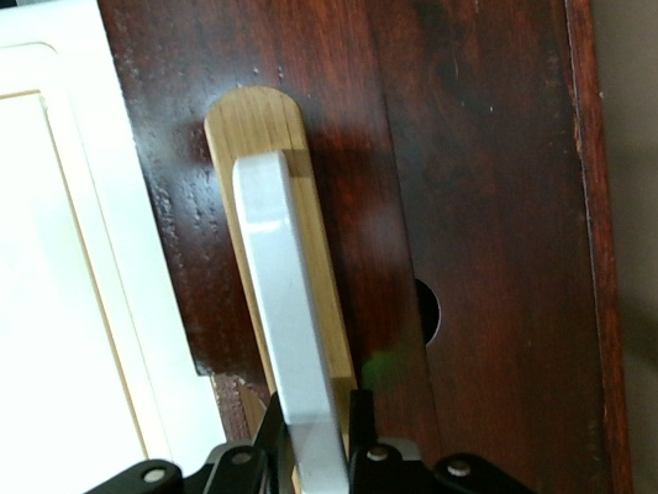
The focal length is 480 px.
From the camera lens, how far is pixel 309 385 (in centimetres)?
12.8

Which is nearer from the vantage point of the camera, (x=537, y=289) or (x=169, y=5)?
(x=169, y=5)

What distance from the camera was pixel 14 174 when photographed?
8.64 inches

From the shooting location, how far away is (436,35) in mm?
209

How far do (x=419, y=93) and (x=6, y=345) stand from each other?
0.746ft

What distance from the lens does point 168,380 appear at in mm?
240

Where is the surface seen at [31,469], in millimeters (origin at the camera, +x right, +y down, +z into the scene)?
(-149, 112, 248)

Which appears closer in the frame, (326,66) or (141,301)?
(326,66)

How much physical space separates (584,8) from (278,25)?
15.4 cm

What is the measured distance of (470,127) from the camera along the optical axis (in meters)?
0.217

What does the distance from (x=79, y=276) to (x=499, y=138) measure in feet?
0.677

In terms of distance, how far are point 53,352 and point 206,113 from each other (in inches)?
6.30

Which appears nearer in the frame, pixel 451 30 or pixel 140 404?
pixel 451 30

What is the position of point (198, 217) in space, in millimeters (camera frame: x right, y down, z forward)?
(-41, -9, 153)

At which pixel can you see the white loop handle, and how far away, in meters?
(285, 309), 0.124 meters

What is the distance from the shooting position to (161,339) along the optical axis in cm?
23.6

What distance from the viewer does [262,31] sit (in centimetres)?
14.1

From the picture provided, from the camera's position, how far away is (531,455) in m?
0.251
